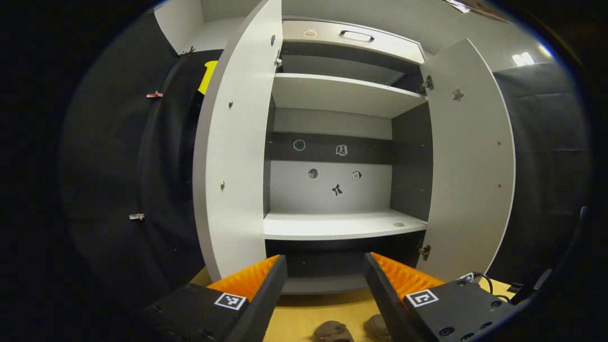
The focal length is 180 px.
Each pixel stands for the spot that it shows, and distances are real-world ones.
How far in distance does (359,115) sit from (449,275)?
0.716 metres

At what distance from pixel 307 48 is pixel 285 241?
0.811 m

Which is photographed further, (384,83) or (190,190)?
(190,190)

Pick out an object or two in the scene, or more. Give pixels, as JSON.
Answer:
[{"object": "handle", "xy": [356, 36]}]

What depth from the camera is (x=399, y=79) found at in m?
0.577

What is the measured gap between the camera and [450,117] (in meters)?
0.327

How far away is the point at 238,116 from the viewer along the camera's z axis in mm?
222

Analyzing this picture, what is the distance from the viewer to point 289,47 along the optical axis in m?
0.455

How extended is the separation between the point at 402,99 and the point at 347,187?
42.2cm

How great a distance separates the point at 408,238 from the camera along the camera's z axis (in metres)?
0.494

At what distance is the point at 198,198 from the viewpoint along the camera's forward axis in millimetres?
145

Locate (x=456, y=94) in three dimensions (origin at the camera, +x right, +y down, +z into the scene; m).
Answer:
(0.378, -0.228, 0.288)

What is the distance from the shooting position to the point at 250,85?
24.4 centimetres

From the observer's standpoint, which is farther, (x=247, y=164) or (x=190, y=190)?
(x=190, y=190)

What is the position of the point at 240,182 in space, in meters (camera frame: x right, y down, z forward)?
(-0.094, 0.019, 0.251)

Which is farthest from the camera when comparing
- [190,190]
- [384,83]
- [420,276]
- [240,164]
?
[190,190]

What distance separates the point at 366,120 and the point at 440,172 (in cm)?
40.5

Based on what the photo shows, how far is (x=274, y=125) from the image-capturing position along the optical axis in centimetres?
66.9
